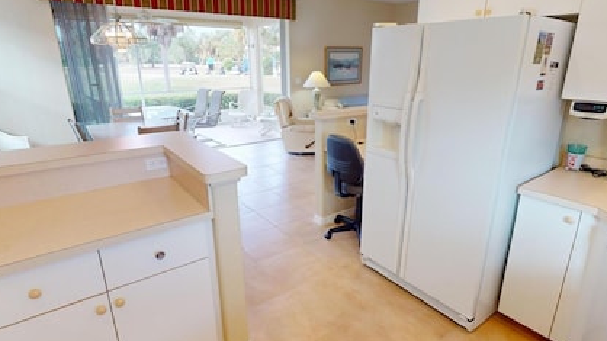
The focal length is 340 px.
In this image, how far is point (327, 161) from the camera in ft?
9.25

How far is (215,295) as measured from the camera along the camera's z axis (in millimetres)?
1622

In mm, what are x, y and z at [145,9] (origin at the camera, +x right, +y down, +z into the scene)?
(-2191, -2252, 4812)

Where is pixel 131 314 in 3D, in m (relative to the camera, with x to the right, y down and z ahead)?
(-0.70, 0.58, 1.42)

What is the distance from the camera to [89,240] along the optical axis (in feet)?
4.11

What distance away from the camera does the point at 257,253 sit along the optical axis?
277 cm

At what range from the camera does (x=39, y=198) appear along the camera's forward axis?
162 centimetres

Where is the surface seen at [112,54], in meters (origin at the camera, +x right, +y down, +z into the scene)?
(-2.59, -1.58, 4.72)

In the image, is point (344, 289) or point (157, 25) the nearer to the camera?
point (344, 289)

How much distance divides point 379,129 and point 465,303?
3.78 ft

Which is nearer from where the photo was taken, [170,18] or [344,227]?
[344,227]

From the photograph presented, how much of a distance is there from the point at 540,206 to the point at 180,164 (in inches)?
70.6

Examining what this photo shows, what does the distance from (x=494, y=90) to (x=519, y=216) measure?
69cm

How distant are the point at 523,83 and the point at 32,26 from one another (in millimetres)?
5047

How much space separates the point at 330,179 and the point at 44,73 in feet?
12.4

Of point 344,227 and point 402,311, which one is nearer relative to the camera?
point 402,311

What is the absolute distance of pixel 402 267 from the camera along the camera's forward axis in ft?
7.33

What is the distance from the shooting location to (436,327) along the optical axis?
6.53 feet

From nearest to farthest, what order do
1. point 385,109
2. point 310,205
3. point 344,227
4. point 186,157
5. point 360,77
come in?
point 186,157, point 385,109, point 344,227, point 310,205, point 360,77

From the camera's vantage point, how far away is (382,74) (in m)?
2.04

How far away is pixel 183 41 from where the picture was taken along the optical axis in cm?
677

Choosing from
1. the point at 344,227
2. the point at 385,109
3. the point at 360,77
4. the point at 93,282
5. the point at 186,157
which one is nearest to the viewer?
the point at 93,282

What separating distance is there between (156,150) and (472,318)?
6.52 ft
